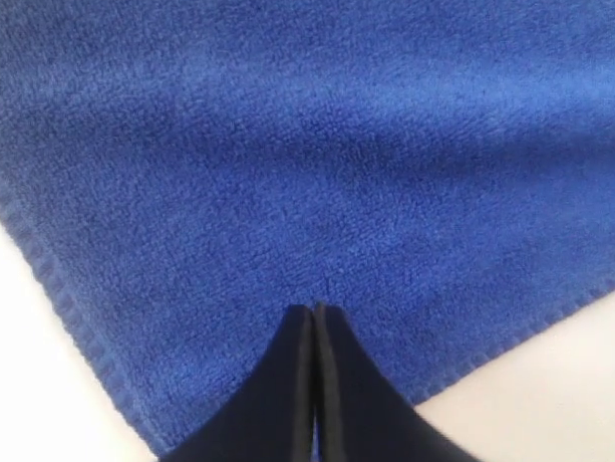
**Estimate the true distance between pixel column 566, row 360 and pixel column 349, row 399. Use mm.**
Close to 97mm.

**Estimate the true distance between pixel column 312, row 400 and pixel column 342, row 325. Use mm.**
Close to 18mm.

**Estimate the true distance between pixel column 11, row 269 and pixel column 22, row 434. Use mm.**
Close to 40mm.

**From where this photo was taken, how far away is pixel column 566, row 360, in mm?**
Depth: 146mm.

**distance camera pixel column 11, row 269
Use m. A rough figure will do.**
Maybe 0.12m.

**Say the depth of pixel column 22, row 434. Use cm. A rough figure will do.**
Its depth is about 12cm.

